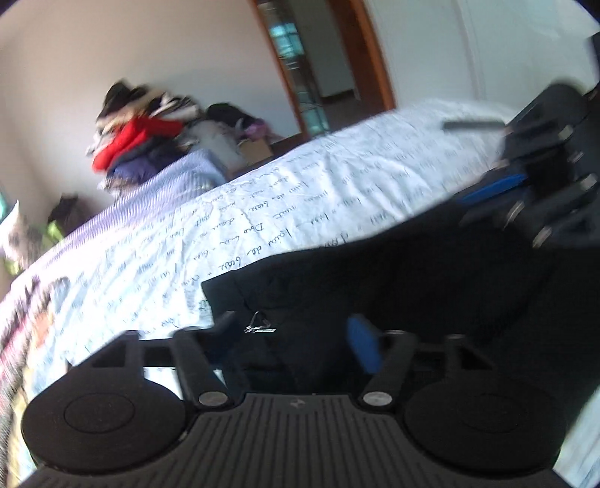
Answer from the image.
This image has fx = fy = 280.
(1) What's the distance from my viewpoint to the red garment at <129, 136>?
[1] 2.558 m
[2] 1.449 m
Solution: 2
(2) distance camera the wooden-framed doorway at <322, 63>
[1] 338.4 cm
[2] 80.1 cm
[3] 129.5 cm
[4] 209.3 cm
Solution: 1
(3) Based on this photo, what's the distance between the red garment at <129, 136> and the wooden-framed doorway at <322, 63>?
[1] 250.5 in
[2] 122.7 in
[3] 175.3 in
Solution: 2
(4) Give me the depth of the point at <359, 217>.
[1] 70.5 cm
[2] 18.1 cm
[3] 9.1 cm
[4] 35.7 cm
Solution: 4
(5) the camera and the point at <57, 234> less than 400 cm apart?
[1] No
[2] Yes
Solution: 2
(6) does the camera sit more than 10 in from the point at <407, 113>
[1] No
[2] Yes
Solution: 2
